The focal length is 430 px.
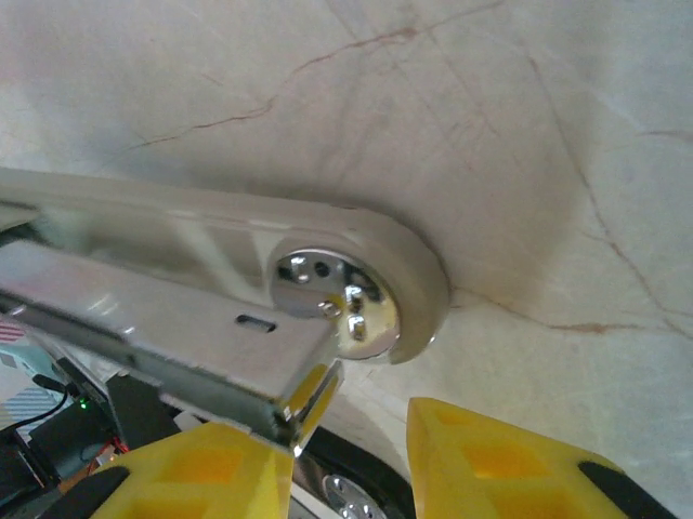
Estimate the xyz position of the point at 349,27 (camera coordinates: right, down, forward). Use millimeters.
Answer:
(1, -38, 69)

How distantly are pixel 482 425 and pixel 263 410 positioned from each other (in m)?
0.039

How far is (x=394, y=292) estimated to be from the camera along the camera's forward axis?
7.2cm

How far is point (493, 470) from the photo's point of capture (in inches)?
2.78

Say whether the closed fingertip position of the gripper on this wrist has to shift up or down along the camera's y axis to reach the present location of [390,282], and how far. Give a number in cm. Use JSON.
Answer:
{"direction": "up", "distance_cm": 3.1}

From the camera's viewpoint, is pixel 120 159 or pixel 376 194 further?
pixel 120 159

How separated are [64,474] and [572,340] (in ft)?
1.661

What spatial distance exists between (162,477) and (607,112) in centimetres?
7.8

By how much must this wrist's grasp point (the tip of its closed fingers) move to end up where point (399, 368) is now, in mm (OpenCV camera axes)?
(12, -9, 10)

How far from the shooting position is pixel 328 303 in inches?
3.08

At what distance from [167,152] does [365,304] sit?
0.084 m

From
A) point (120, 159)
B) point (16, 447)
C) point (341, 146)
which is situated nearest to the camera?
point (341, 146)

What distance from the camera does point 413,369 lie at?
0.100 m

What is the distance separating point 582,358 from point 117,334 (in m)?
0.080

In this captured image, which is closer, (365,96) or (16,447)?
(365,96)

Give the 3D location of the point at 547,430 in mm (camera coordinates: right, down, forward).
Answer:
(40, 33, 83)

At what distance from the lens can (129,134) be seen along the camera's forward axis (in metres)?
0.134

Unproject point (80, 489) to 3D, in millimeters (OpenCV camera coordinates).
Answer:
(-36, 32, 59)

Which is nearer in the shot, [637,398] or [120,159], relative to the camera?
[637,398]

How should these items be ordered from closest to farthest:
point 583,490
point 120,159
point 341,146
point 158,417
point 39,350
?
point 583,490 → point 341,146 → point 120,159 → point 158,417 → point 39,350

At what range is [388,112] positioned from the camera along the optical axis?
72 mm

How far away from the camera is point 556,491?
57mm

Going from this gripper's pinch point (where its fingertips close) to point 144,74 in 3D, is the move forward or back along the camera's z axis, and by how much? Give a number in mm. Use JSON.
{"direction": "forward", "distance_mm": 20}

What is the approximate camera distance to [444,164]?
70mm

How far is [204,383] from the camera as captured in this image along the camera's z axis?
0.217 ft

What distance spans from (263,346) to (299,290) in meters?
0.015

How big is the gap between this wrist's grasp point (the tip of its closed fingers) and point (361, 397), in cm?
2.8
